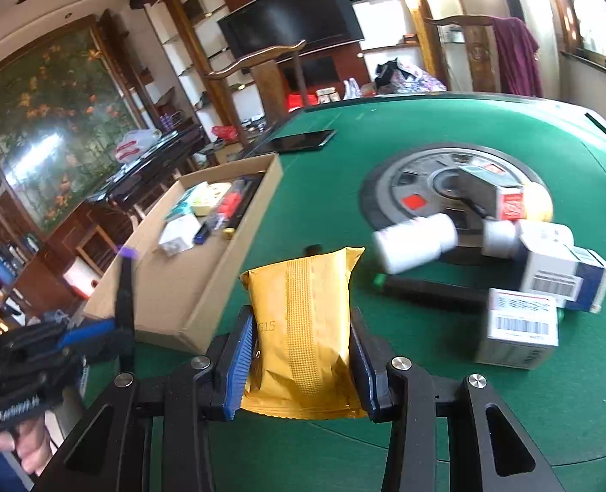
Measured from the camera, pixel [83, 353] is 0.107 m away.
From the viewpoint of this photo, pixel [126, 264] is 0.154 m away.
From the camera's viewpoint, the closer of the yellow packet @ [304, 314] and the round grey panel @ [413, 190] is the yellow packet.
Of pixel [165, 150] and the white bottle @ [415, 245], the one with the larger depth is pixel [165, 150].
